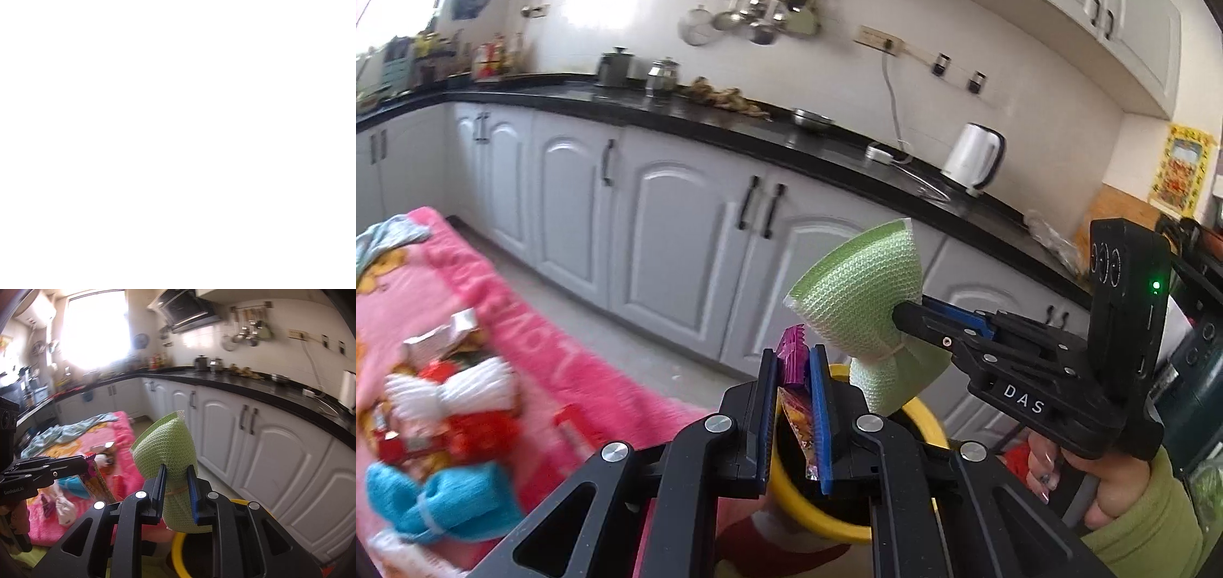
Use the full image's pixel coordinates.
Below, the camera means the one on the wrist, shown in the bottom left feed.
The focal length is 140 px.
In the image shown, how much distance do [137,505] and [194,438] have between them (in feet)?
3.255

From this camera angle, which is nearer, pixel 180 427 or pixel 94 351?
pixel 180 427

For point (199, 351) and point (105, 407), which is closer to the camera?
point (199, 351)

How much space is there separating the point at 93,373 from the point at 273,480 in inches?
82.00

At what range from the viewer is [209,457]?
0.946 metres

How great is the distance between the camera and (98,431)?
2.110ft

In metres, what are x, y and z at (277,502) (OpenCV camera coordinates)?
(0.518, 0.344, 0.490)

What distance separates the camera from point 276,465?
1.575ft

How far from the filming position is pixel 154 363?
189.7 centimetres

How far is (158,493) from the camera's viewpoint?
0.277 feet

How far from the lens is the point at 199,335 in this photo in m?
1.257

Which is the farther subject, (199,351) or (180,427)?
(199,351)

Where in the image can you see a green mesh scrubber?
(166, 449)

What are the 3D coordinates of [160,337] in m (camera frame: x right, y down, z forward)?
(-0.279, -1.726, 1.923)

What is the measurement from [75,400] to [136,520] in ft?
6.303

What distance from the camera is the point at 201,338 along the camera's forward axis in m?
1.254

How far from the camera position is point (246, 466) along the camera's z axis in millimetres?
652

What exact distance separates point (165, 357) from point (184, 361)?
18.22 inches
